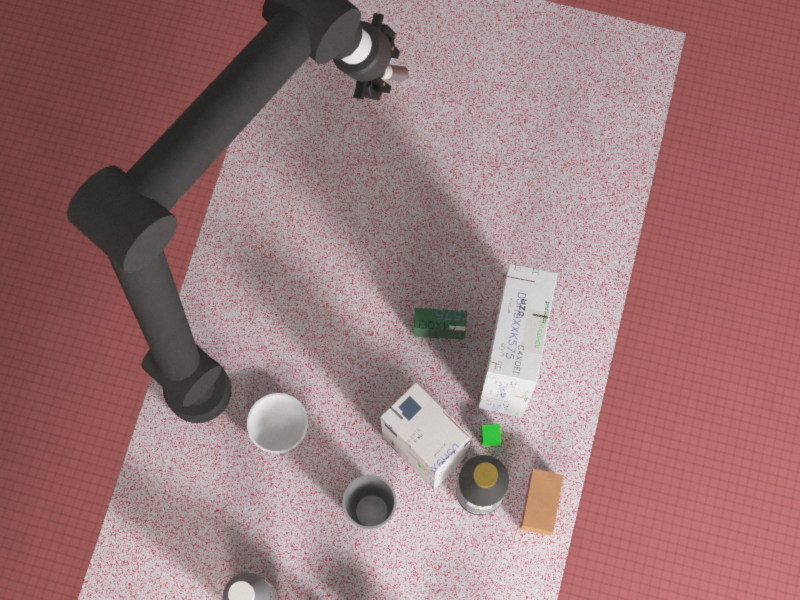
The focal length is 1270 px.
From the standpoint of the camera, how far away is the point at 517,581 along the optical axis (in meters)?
1.682

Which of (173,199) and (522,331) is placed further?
(522,331)

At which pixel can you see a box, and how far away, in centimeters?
[518, 340], 155.8 centimeters

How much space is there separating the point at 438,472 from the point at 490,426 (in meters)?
0.147

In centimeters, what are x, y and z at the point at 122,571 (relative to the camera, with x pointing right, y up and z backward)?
(-37.1, -36.3, -169.0)

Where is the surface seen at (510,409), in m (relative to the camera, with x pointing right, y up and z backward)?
(0.150, -0.148, -1.714)

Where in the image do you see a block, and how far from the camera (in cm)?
(541,502), 166.6 cm

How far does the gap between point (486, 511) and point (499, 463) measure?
0.297 feet

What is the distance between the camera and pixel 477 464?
1.602 meters

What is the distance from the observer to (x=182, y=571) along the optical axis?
66.52 inches

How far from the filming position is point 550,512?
1.662 m

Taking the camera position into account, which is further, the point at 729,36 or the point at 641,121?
the point at 729,36

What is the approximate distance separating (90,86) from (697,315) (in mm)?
1431

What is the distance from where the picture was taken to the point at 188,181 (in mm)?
1197

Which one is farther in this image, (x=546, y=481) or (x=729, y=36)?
(x=729, y=36)

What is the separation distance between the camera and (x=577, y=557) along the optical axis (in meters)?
2.537

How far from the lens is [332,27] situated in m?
1.258

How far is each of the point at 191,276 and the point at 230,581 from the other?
1.514 feet

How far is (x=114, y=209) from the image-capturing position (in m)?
1.148
